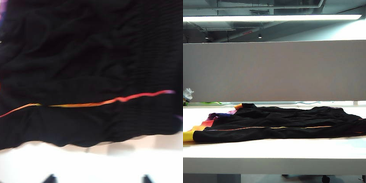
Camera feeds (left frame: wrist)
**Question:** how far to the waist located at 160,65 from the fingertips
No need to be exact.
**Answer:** Roughly 9 centimetres.

